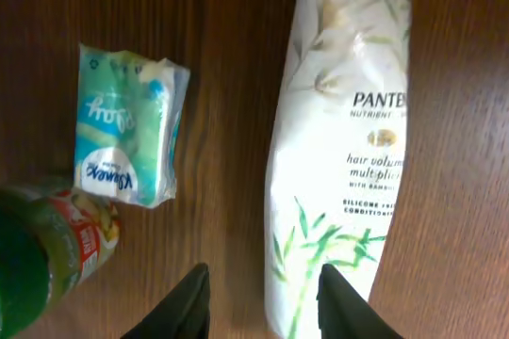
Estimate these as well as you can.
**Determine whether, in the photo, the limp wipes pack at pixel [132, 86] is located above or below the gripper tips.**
above

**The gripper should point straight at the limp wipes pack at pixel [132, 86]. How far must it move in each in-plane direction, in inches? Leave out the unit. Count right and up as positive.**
(-2.4, 1.9)

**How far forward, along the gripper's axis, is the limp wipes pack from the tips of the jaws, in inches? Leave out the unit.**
2.9

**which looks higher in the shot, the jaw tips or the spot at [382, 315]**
the jaw tips

